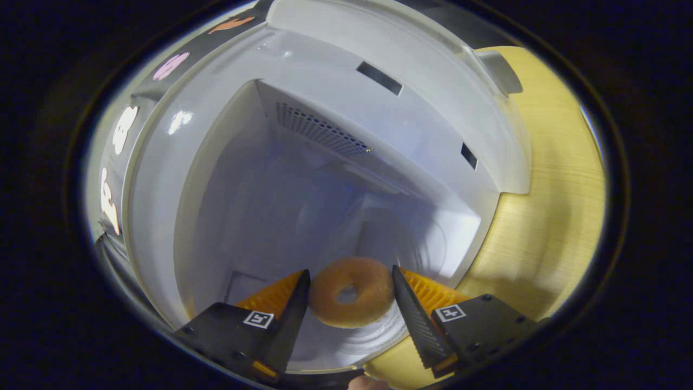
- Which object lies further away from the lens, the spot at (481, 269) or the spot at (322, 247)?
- the spot at (322, 247)
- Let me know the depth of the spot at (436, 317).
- ~2.2 in
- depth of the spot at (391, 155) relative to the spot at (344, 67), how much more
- ~1.1 in
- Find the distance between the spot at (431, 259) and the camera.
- ~5.4 in
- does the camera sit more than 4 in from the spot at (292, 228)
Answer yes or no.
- yes
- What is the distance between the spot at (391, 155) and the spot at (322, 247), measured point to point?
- ~9.3 in
